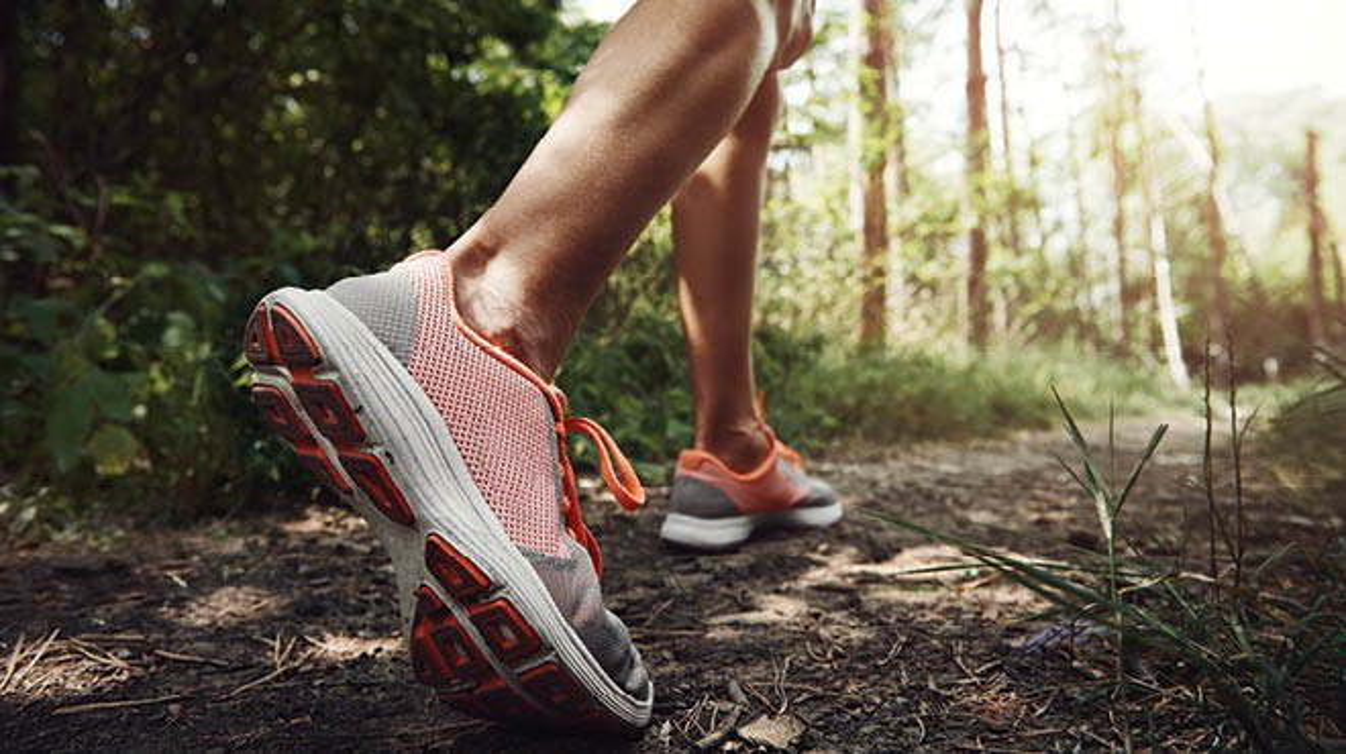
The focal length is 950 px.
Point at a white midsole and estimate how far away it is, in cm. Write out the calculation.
Location: (435, 492)
Edge pixels: (288, 288), (631, 724)
Span in pixels = sqrt((631 - 288)^2 + (724 - 288)^2) = 555 px
Actual span: about 24.6 cm
Distance from the camera = focal length * actual span / span in pixels = 950 * 24.6 / 555 = 42.1 cm
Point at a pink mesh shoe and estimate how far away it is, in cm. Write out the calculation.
Location: (457, 492)
Edge pixels: (327, 292), (608, 728)
Span in pixels = sqrt((608 - 327)^2 + (728 - 292)^2) = 519 px
Actual span: about 23.3 cm
Distance from the camera = focal length * actual span / span in pixels = 950 * 23.3 / 519 = 42.6 cm
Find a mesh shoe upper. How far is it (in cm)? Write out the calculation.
Location: (496, 441)
Edge pixels: (394, 270), (647, 685)
Span in pixels = sqrt((647 - 394)^2 + (685 - 270)^2) = 486 px
Actual span: about 23.1 cm
Distance from the camera = focal length * actual span / span in pixels = 950 * 23.1 / 486 = 45.2 cm
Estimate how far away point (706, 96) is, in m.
0.505
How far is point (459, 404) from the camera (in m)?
0.446
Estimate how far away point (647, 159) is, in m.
0.489
